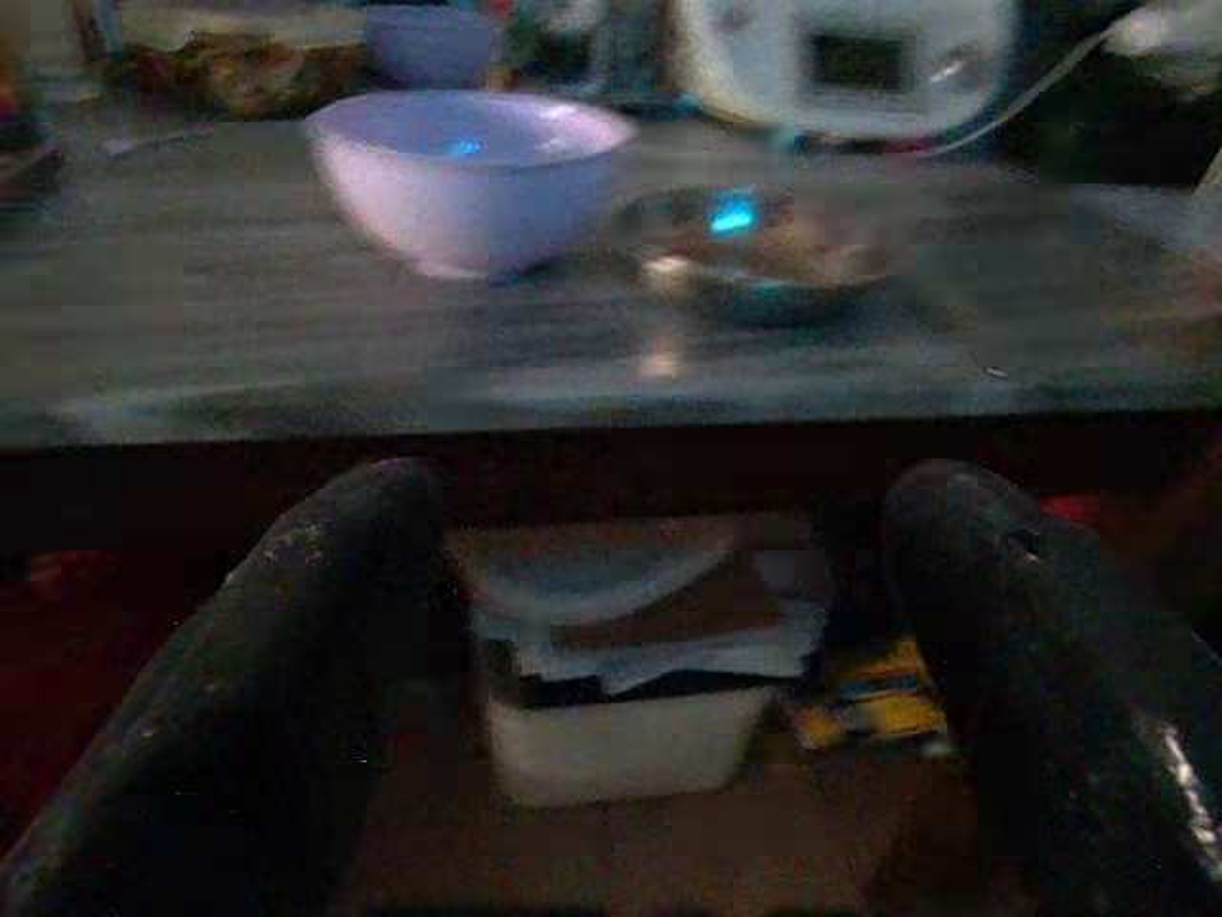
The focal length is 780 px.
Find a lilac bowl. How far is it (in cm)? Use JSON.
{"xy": [472, 182], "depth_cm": 30.2}
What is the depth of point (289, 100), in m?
0.565
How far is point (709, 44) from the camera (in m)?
0.626
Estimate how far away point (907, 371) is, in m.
0.334
